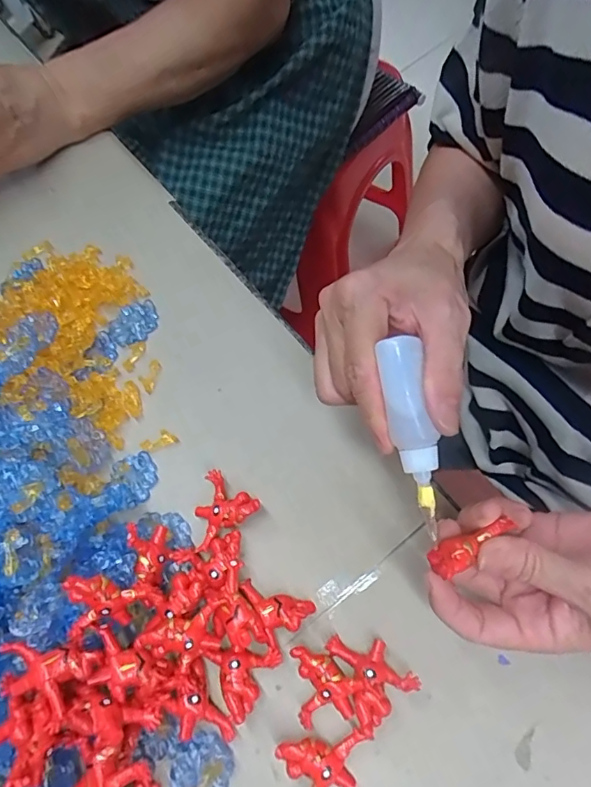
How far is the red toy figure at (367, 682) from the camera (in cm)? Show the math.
Endpoints: (328, 640), (391, 711)
Real size ~ 5.1 cm
Size in pixels = sqrt((391 - 328)**2 + (711 - 640)**2) = 95 px
Focal length ~ 490 px
Distance = focal length * real size / size in pixels = 490 * 5.1 / 95 = 26.3 cm
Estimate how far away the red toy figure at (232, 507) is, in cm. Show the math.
Endpoints: (196, 549), (258, 500)
Real size ~ 4.9 cm
Size in pixels = sqrt((258 - 196)**2 + (549 - 500)**2) = 79 px
Distance = focal length * real size / size in pixels = 490 * 4.9 / 79 = 30.4 cm
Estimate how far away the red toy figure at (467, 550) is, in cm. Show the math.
Endpoints: (430, 569), (512, 520)
Real size ~ 4.4 cm
Size in pixels = sqrt((512 - 430)**2 + (569 - 520)**2) = 96 px
Distance = focal length * real size / size in pixels = 490 * 4.4 / 96 = 22.5 cm
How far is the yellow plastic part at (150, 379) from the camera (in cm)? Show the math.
Endpoints: (160, 364), (143, 389)
Real size ~ 2.1 cm
Size in pixels = sqrt((160 - 143)**2 + (389 - 364)**2) = 30 px
Distance = focal length * real size / size in pixels = 490 * 2.1 / 30 = 34.3 cm
